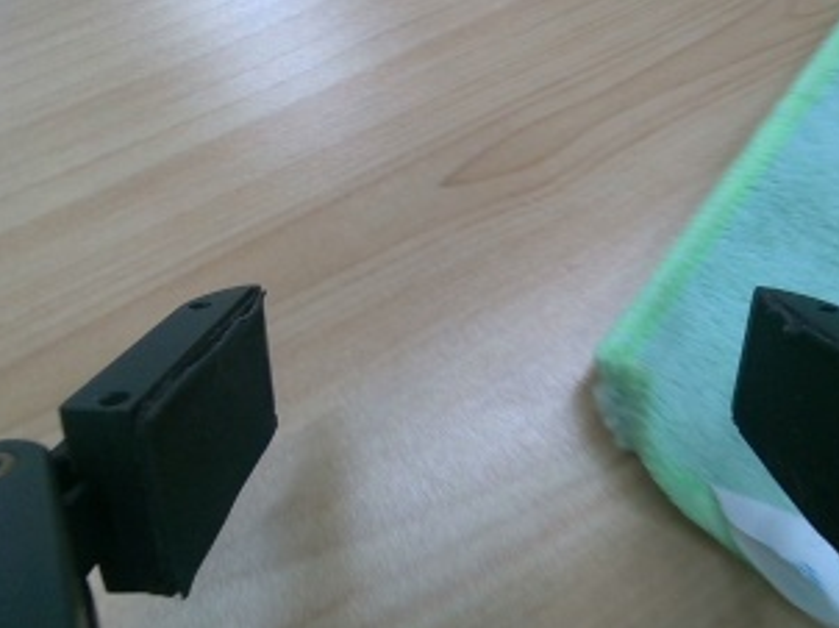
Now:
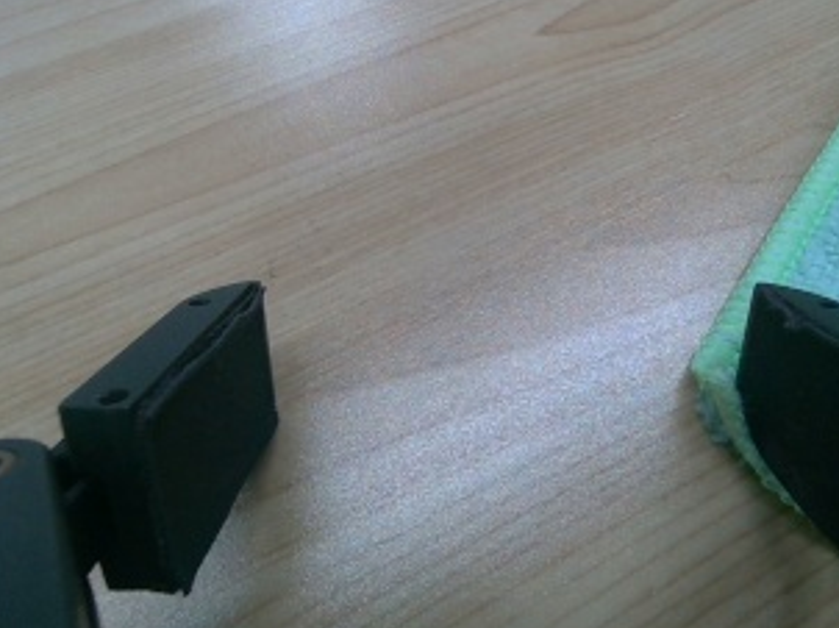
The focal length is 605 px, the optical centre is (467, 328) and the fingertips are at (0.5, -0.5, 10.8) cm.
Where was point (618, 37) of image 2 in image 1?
[515, 185]
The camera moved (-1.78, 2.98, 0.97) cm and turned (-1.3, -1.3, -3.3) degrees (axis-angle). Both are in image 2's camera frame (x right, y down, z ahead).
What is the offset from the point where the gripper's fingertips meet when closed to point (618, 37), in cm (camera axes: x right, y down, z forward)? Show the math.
In image 1: (515, 185)
Lens distortion: small
Corrected for the turn = (515, 185) rotated by (1.3, 1.3, 3.3) degrees = (538, 174)
Shift in y = 174 - 37 = 137 px
Pixels from centre = 174 - 328 = -154 px
Depth = (focal length × move down - pixels from centre × move ahead) / shift = (605 × 2.98 - (-154) × 0.97) / 137 = (1802.9 - (-149.38)) / 137 = 1952.28 / 137 = 14.3 cm
Right of the camera = (x - centre x) × depth / focal length = (618 - 467) × 14.3 / 605 = 3.6 cm
Down from the camera = (y - centre y) × depth / focal length = (37 - 328) × 14.3 / 605 = -6.9 cm
Offset = (right, down, depth) - fingertips = (3.6, -6.9, 14.3) - (0.5, -0.5, 10.8) = (3.1, -6.4, 3.5) cm
Between the fingers? no
